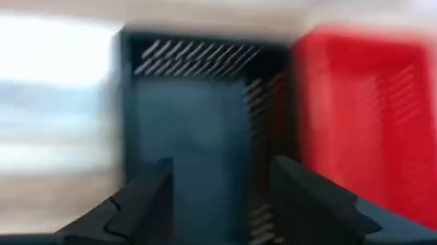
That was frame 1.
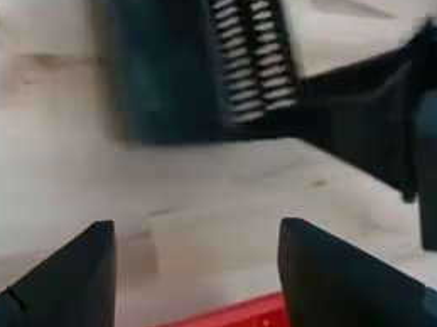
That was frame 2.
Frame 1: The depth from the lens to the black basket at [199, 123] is 239 mm.
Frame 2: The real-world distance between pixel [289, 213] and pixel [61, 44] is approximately 181 mm.
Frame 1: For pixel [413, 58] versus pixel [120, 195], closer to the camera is pixel [120, 195].
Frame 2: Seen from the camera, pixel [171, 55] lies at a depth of 338 mm.
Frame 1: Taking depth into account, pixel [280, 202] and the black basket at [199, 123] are 147 mm apart.
